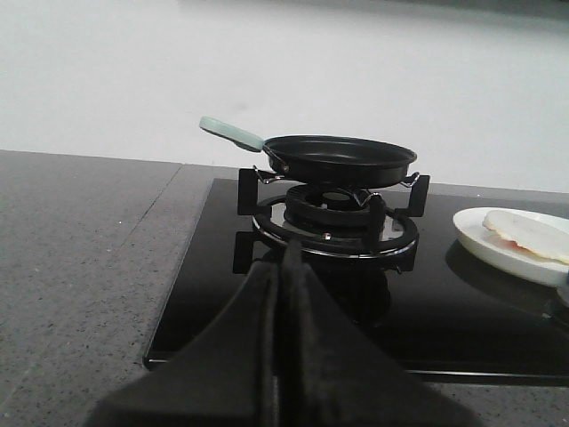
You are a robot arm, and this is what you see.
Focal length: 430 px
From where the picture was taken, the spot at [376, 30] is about 68.0 cm away.
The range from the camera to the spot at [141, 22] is 65.1 cm.
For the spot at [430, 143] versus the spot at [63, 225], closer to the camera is the spot at [63, 225].
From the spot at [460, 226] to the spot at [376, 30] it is 36.4 cm.
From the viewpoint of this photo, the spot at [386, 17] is 67.5 cm away.
